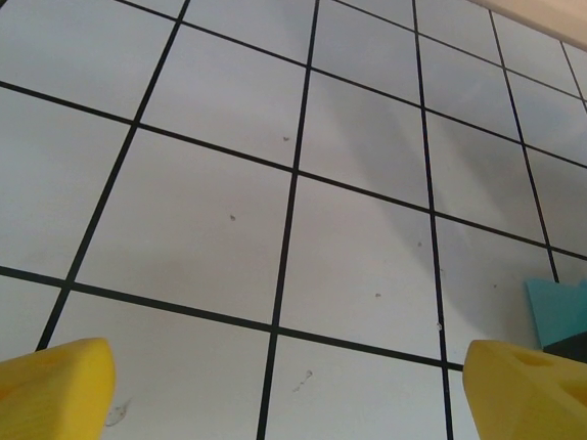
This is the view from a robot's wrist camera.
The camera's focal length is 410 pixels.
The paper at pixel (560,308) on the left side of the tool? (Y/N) N.
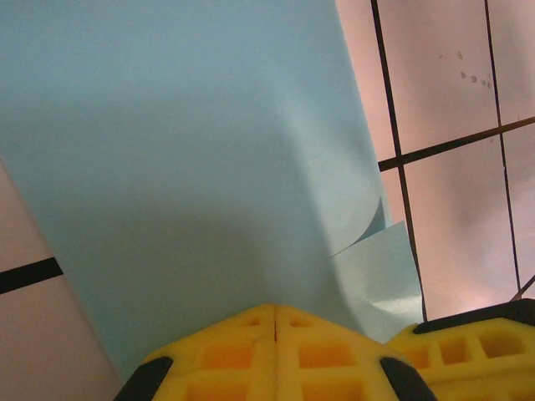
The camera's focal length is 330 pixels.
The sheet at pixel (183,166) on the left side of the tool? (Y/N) Y.
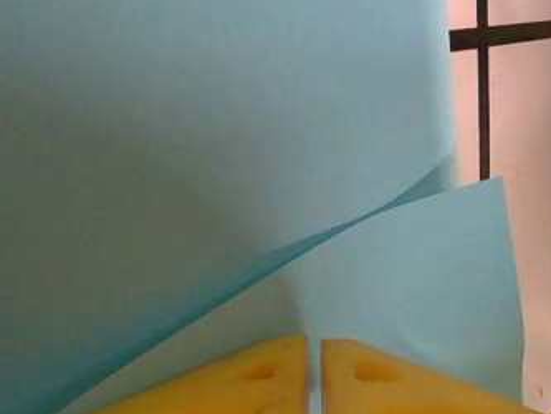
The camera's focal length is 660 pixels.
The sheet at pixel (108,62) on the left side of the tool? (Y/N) Y.
